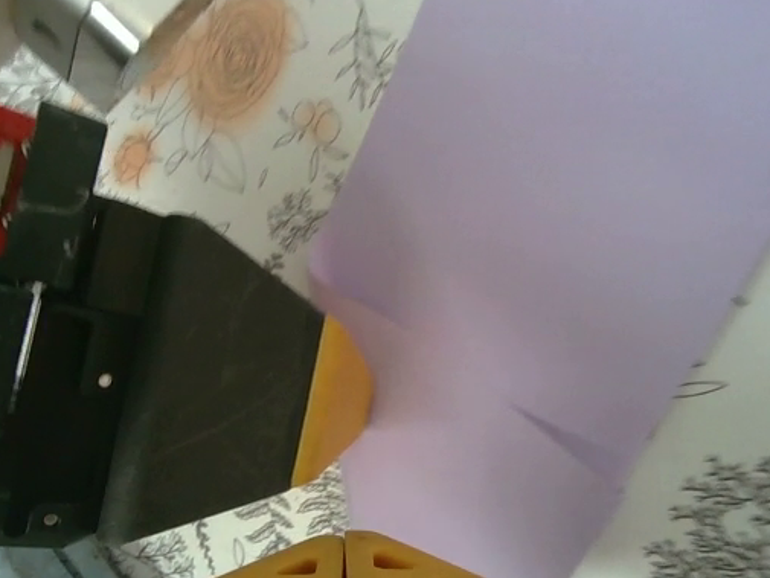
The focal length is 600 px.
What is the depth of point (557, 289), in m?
0.132
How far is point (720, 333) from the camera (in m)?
0.115
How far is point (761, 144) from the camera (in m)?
0.113
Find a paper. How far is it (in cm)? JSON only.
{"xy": [586, 159], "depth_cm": 13.0}
